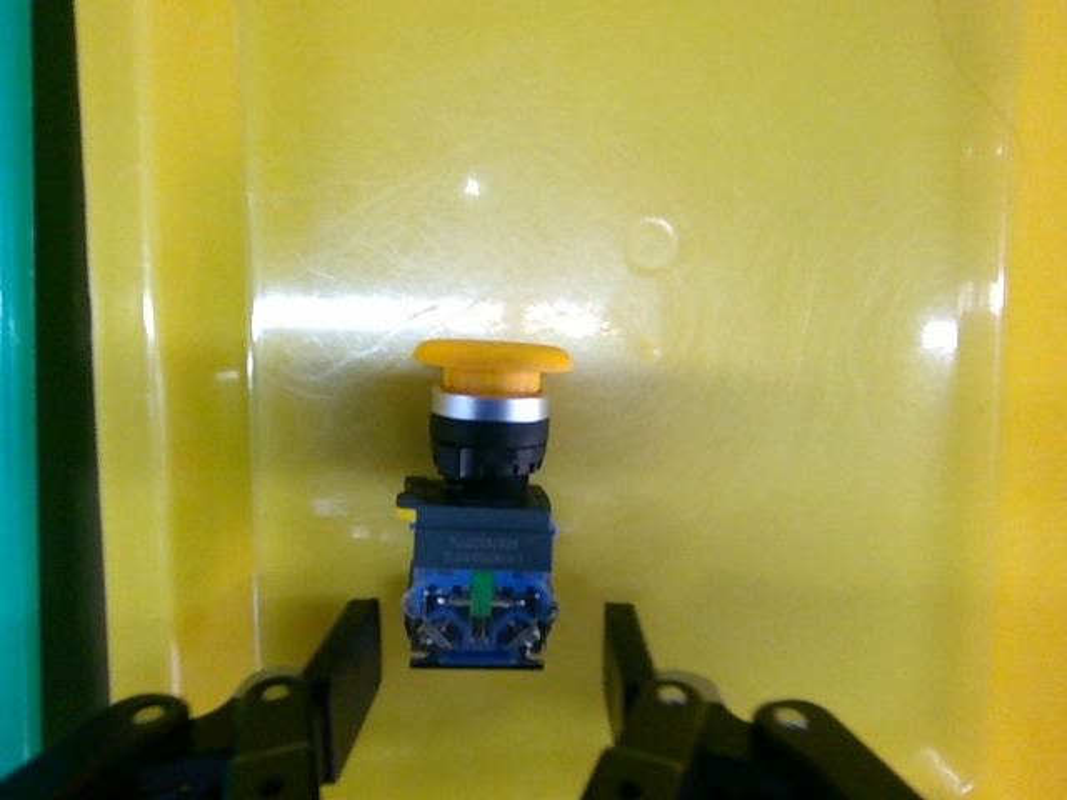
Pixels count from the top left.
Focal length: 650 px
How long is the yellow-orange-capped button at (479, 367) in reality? 3.2 cm
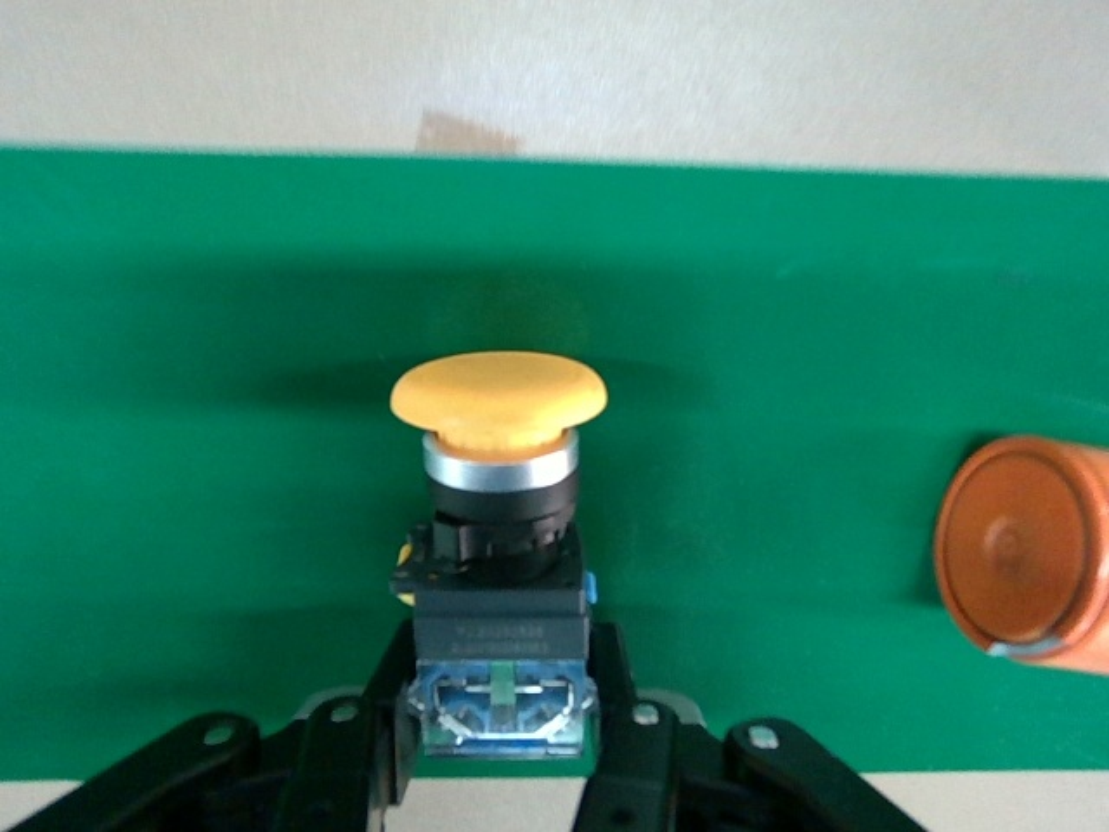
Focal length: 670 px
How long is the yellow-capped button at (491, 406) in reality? 3.7 cm
